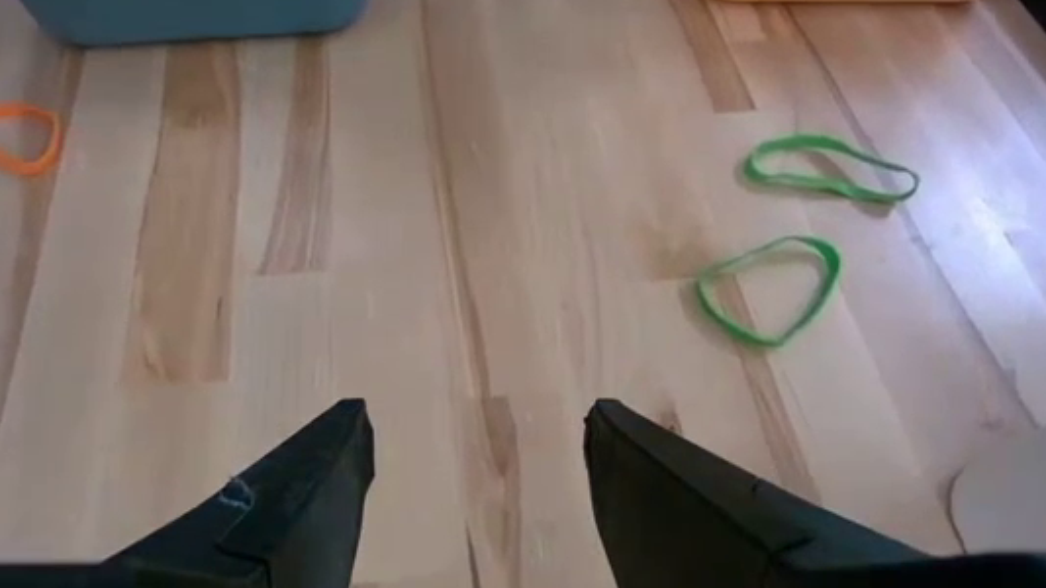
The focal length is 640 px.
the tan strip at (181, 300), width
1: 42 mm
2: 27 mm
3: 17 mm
1
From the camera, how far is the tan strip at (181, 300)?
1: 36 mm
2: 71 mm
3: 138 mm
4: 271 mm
4
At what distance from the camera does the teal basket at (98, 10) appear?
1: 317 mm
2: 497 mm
1
